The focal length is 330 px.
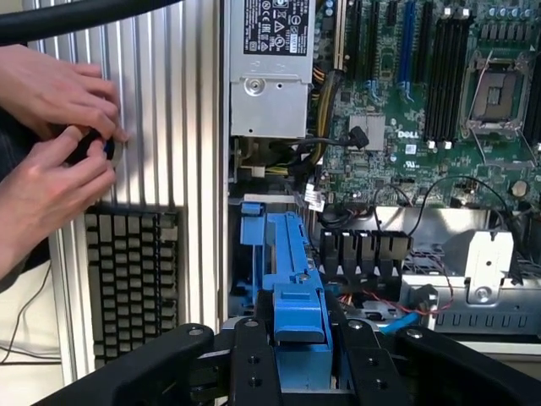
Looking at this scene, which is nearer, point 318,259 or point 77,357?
point 318,259

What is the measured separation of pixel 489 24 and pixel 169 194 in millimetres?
455

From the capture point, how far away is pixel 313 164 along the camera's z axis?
14.11 inches

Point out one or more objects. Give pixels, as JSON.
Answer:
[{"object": "red wires", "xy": [386, 301]}]

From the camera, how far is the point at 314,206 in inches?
14.96

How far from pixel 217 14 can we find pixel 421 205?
35.8 centimetres

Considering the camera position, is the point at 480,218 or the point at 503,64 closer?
the point at 503,64

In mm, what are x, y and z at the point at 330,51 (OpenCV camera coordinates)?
(72, -188, 400)

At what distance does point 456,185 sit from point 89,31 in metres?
0.512

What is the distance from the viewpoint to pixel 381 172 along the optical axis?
1.415ft

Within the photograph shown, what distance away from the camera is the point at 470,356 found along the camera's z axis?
0.296 feet

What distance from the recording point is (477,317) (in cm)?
37.9

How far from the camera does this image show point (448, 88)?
0.405m

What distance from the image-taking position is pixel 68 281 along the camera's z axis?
19.17 inches

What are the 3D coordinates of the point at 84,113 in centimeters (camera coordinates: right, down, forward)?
(-20.7, -10.4, 36.8)

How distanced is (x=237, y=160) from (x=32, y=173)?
0.705 feet

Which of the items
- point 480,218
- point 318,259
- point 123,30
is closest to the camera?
point 318,259

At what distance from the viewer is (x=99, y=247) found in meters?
0.447
